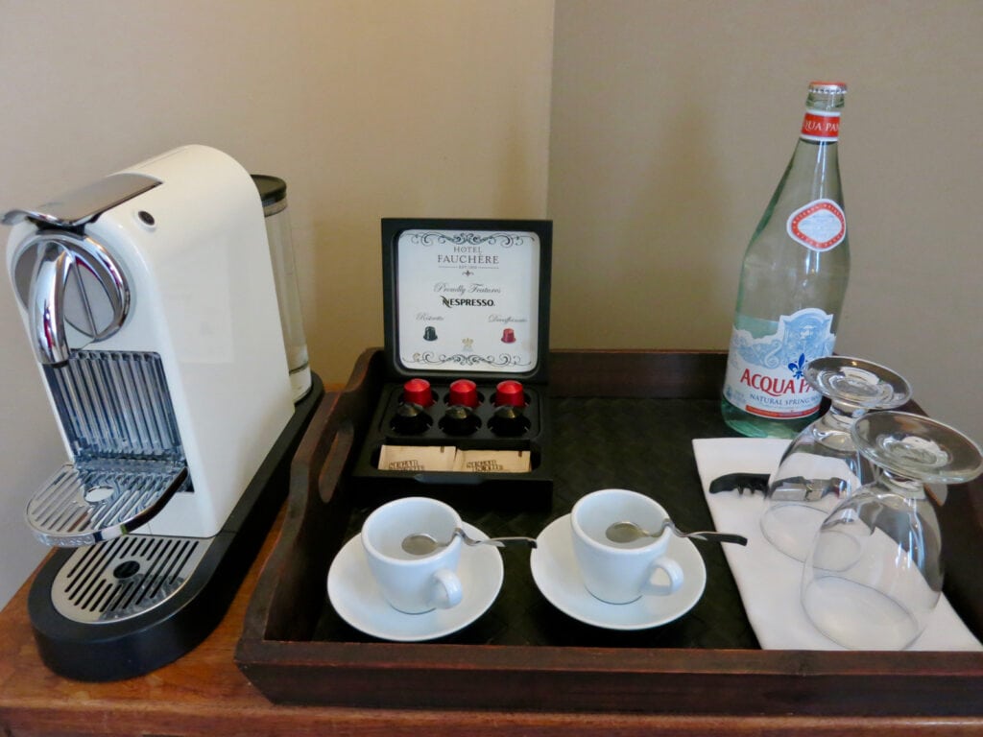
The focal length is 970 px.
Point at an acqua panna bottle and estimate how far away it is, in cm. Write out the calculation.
Location: (792, 282)
Opposite edges: (760, 436), (830, 84)
Apparent size = √((830 - 760)² + (436 - 84)²) = 359 px
True size ≈ 29.4 cm
Depth = focal length · true size / apparent size = 970 · 29.4 / 359 = 79.4 cm
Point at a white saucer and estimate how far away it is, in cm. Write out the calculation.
Location: (604, 613)
Opposite edges: (533, 570), (698, 600)
Apparent size = √((698 - 533)² + (600 - 570)²) = 168 px
True size ≈ 11.0 cm
Depth = focal length · true size / apparent size = 970 · 11.0 / 168 = 63.5 cm
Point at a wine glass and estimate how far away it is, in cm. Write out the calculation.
Location: (826, 450)
Opposite edges: (779, 548), (869, 362)
Apparent size = √((869 - 779)² + (548 - 362)²) = 207 px
True size ≈ 15.1 cm
Depth = focal length · true size / apparent size = 970 · 15.1 / 207 = 70.8 cm
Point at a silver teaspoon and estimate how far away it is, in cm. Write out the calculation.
Location: (638, 532)
Opposite edges: (605, 531), (746, 537)
Apparent size = √((746 - 605)² + (537 - 531)²) = 141 px
True size ≈ 9.5 cm
Depth = focal length · true size / apparent size = 970 · 9.5 / 141 = 65.4 cm
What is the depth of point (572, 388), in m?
0.89
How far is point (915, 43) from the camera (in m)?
0.83
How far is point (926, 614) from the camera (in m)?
0.61
